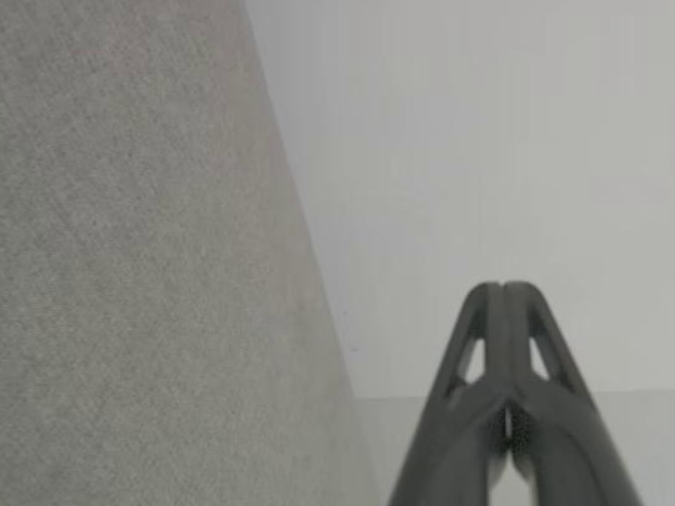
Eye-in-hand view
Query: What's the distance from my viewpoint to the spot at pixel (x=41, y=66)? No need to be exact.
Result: 21 cm
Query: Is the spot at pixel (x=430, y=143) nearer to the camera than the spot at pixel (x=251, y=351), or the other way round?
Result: the spot at pixel (x=251, y=351)
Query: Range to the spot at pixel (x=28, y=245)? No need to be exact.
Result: 21 cm
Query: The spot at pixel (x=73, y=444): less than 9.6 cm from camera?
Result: no
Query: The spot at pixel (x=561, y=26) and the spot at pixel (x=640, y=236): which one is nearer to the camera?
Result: the spot at pixel (x=561, y=26)
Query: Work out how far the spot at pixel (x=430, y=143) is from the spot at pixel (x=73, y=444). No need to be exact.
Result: 28 cm
